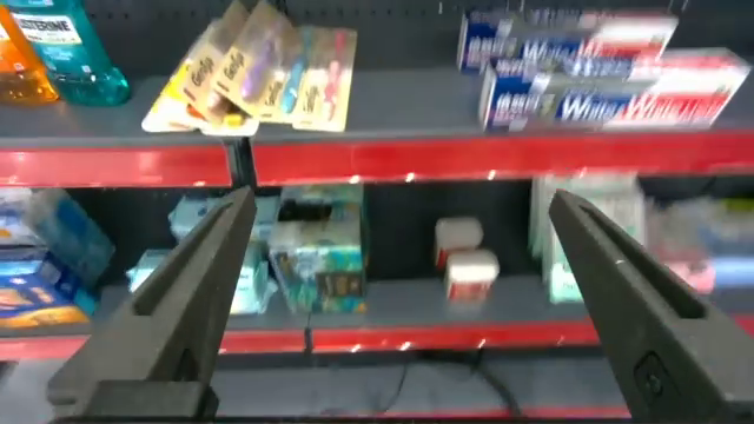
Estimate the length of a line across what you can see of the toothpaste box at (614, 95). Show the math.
Real size ≈ 6.5 cm
Edges: (614, 58), (615, 127)
Size in the image = sqrt((615 - 614)^2 + (127 - 58)^2) = 69 px
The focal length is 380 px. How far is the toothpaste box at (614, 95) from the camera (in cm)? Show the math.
Distance from the camera = focal length * real size / size in the image = 380 * 6.5 / 69 = 35.8 cm
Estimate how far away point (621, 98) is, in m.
0.36
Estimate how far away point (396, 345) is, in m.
0.67
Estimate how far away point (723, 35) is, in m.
0.52
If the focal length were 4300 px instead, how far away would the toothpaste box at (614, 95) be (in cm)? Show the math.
Distance from the camera = focal length * real size / size in the image = 4300 * 6.5 / 69 = 405.1 cm
